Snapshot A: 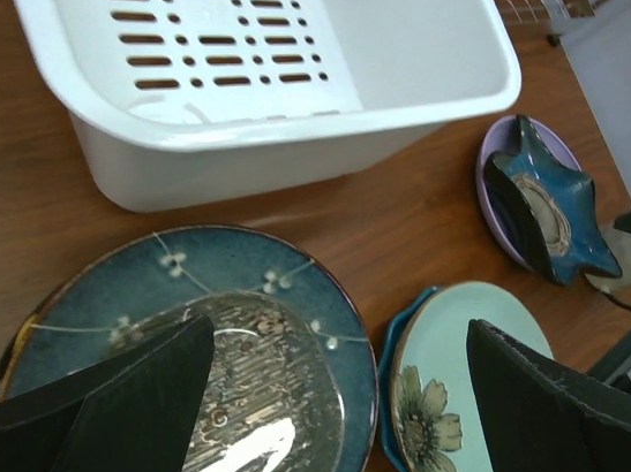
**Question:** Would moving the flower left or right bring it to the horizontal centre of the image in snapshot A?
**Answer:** left

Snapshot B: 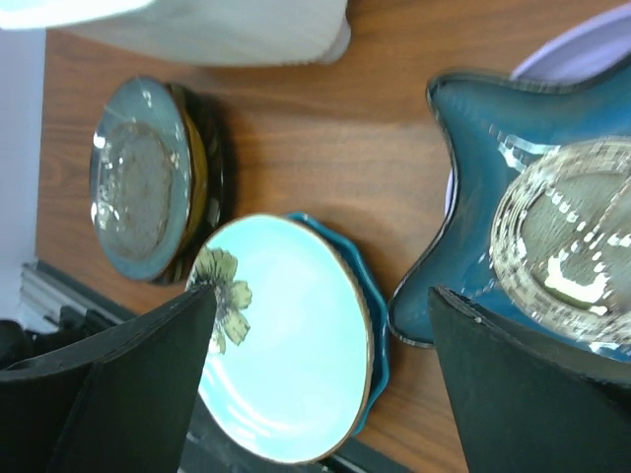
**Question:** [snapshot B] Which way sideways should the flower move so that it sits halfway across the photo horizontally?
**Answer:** right

